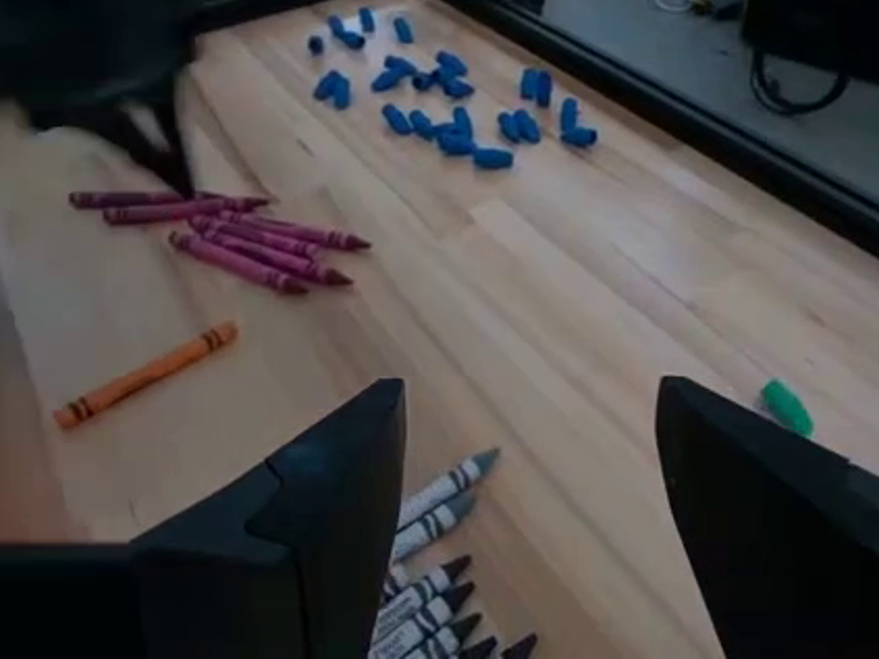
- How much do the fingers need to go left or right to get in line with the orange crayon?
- Left: 16 cm.
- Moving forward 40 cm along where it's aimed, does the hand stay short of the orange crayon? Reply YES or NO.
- NO.
